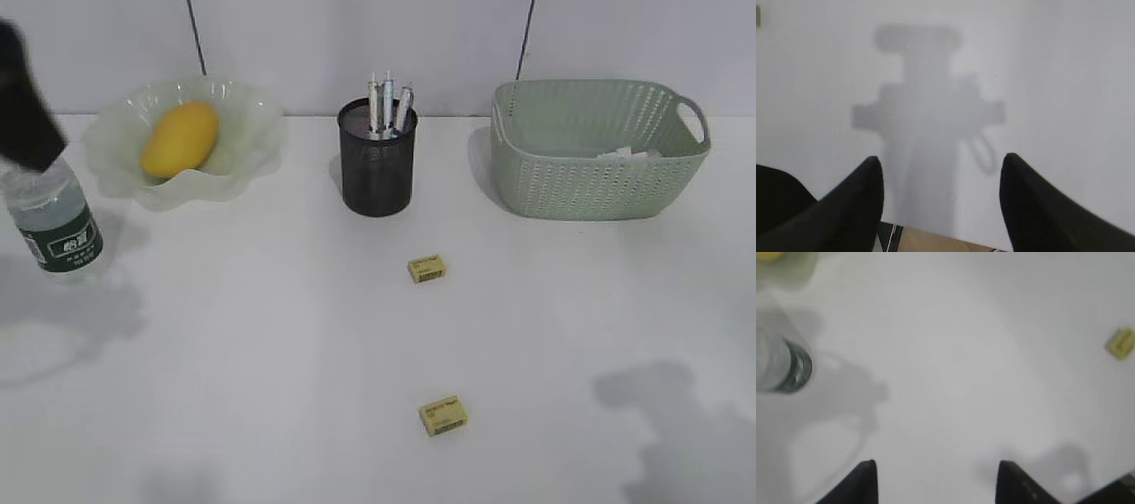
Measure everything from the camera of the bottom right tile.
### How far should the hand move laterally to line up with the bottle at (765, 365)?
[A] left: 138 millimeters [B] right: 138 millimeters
A

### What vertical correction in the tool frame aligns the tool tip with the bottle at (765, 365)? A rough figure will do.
up: 5 millimeters

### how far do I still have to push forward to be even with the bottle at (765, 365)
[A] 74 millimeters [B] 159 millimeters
B

